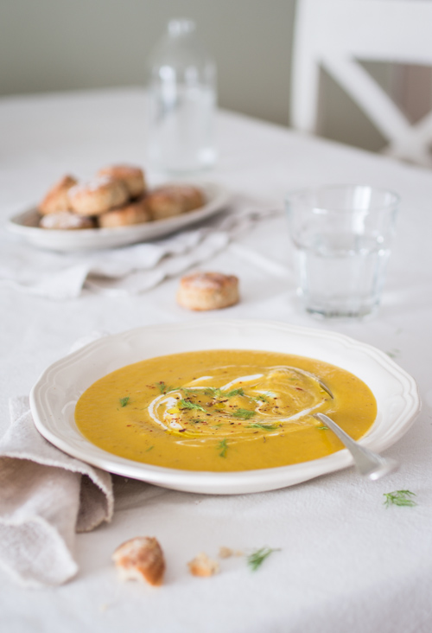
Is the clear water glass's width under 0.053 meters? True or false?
False
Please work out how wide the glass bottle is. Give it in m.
0.081 meters
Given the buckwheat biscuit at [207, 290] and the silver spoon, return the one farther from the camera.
The buckwheat biscuit
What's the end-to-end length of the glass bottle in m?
0.187 meters
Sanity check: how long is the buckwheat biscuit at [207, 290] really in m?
0.048 meters
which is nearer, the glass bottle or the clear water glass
The clear water glass
